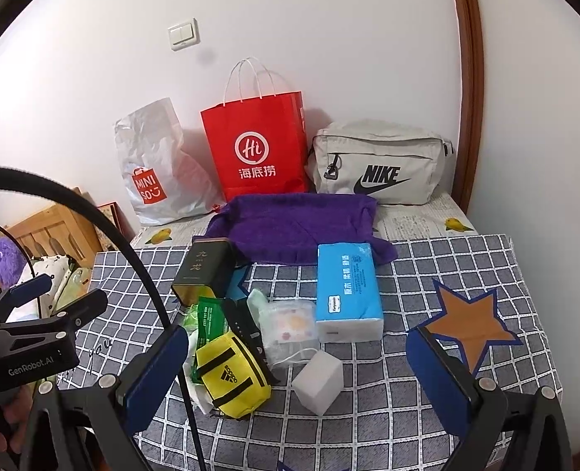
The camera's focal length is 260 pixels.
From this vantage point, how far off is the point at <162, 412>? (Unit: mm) ~257 millimeters
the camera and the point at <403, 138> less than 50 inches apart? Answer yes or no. Yes
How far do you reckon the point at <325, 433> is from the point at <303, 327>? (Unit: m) ~0.158 meters
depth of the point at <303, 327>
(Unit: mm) ~353 millimeters
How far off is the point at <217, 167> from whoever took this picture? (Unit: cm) ~64.3 centimeters
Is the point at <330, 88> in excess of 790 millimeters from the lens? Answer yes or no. No
